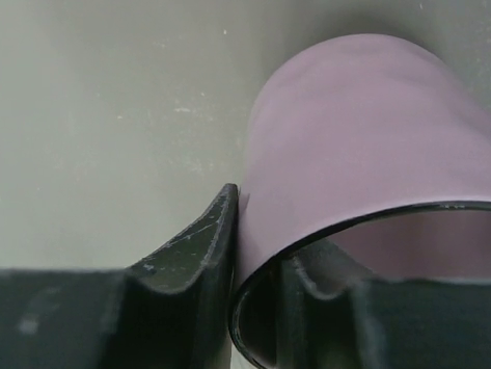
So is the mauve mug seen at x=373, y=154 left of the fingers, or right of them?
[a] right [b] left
a

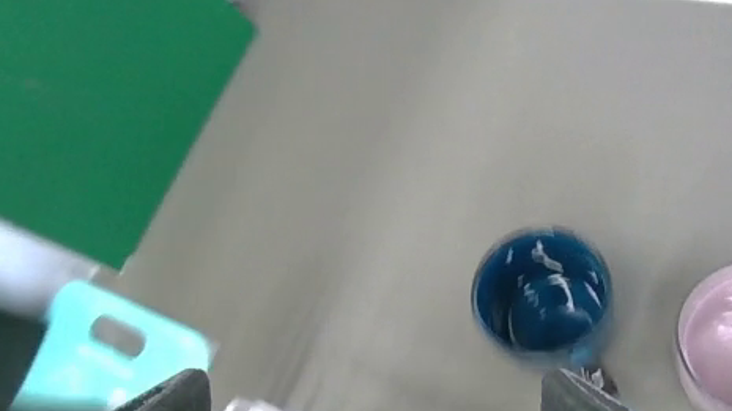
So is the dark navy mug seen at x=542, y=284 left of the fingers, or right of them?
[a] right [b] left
a

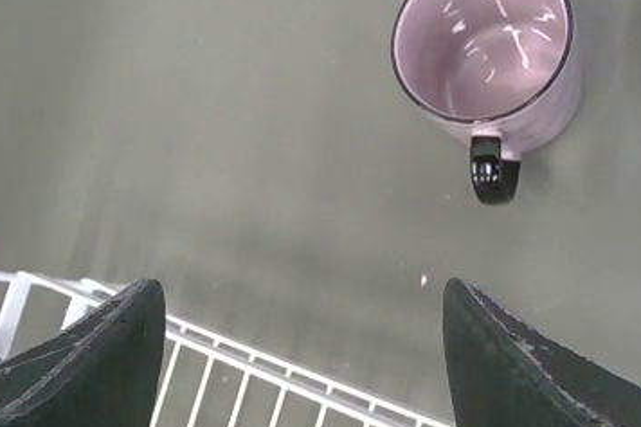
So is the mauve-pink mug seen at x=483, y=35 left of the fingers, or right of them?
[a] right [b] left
a

